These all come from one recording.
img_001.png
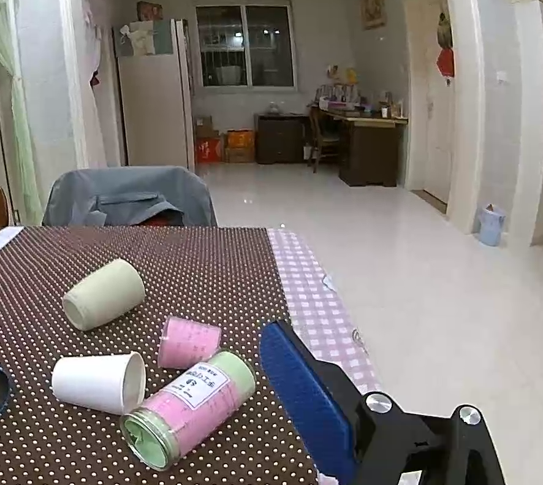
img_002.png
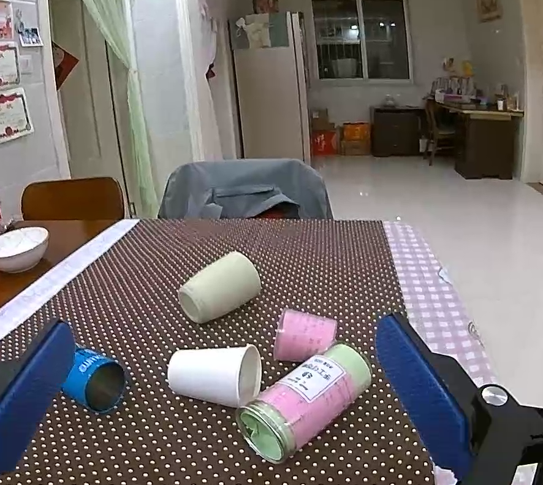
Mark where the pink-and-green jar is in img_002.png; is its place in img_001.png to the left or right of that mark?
left
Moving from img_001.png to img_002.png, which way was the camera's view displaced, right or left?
left
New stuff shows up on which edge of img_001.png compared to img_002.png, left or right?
right
